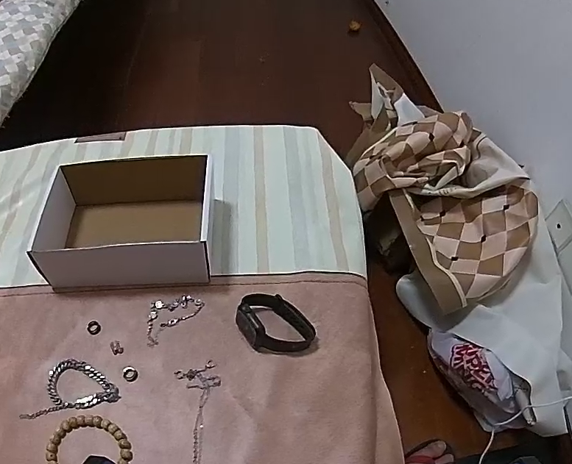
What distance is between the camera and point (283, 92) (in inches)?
57.57

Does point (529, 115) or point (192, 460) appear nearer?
point (192, 460)

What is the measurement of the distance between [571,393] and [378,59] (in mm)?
1374

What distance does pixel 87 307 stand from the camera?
441 millimetres

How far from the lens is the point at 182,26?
1.742 metres

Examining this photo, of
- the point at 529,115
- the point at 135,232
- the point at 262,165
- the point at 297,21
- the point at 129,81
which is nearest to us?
the point at 135,232

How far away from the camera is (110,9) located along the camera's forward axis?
1869 millimetres

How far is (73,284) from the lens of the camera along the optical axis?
0.450m

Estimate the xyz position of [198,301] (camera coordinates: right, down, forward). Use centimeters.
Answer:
(-8.9, 6.9, 45.2)

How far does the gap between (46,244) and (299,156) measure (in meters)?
0.326

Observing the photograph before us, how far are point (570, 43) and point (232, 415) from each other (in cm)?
91.0

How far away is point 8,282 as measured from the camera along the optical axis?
1.484 feet

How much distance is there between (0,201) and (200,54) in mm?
1234

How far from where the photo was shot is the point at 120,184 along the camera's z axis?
0.503 meters

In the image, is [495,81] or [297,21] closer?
[495,81]

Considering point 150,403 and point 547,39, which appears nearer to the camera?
point 150,403

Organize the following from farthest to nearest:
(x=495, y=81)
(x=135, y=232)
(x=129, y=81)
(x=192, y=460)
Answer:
(x=129, y=81) > (x=495, y=81) > (x=135, y=232) > (x=192, y=460)

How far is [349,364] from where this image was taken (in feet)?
1.386

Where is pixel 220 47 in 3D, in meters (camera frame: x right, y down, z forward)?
(-0.251, -0.716, 1.630)

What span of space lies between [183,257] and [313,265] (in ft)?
0.463

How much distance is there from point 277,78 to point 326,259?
45.99 inches

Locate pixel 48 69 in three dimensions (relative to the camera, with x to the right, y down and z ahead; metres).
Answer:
(-0.916, -0.682, 1.532)

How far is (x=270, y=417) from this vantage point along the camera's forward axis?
0.384 m
